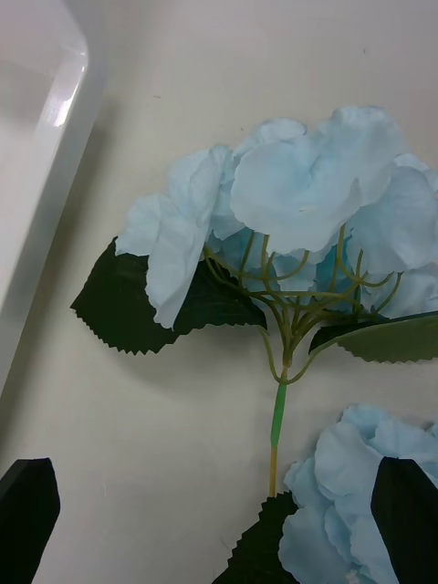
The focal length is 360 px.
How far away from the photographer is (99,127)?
7.85 inches

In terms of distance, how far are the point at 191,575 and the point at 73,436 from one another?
0.104m

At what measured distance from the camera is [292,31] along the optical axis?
213 mm

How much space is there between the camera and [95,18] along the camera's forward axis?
0.200 m

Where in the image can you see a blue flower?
[300, 210]

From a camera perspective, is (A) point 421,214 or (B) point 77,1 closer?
(A) point 421,214

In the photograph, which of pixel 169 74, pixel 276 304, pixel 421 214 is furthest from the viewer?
pixel 169 74

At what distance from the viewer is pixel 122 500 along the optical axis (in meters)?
0.197

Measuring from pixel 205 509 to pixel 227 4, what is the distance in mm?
294

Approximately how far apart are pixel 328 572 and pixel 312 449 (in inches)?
2.50

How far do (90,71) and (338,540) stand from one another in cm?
24.0

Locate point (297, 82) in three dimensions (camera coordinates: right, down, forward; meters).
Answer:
(0.048, -0.126, 0.212)

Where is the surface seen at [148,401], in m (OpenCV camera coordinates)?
(-0.038, 0.061, 0.199)

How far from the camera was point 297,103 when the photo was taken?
0.212m

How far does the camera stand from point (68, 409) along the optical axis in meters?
0.194

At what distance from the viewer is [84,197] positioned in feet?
0.648

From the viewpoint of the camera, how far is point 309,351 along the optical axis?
19.8cm

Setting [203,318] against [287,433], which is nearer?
[203,318]
